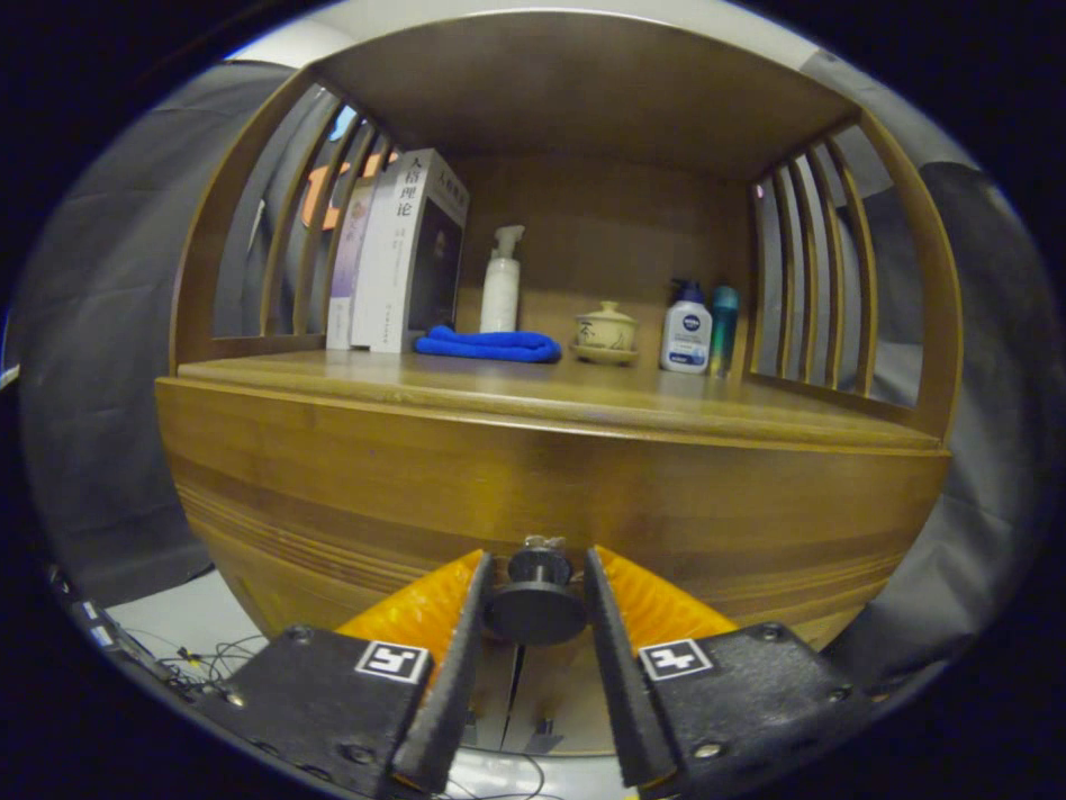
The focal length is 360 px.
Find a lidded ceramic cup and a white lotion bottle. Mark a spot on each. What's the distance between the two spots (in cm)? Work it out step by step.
Lidded ceramic cup: at (606, 331), depth ≈ 39.5 cm
White lotion bottle: at (686, 330), depth ≈ 42.5 cm
Gap across the image ≈ 11.3 cm
Depth gap = 42.5 − 39.5 = 3.0 cm
Distance = √(gap across the image² + depth gap²) = √(11.3² + 3.0²) = 11.7 cm
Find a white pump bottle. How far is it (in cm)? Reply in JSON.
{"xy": [500, 281], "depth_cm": 42.3}
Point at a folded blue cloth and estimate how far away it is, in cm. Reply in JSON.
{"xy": [488, 345], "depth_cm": 34.0}
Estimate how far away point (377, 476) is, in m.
0.135
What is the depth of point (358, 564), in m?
0.145
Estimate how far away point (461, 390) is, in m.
0.145
